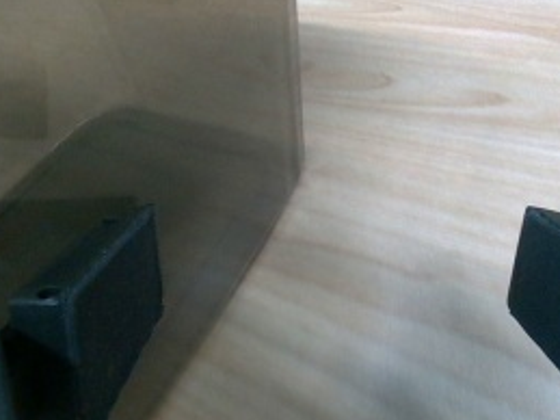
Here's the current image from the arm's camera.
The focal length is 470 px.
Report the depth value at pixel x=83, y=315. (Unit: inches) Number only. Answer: 2.7
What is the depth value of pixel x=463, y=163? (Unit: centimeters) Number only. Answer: 17.8
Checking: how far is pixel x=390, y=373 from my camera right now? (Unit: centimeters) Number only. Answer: 13.4
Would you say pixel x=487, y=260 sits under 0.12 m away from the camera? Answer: no
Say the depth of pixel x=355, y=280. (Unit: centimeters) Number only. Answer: 15.5
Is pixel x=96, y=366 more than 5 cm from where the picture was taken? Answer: yes
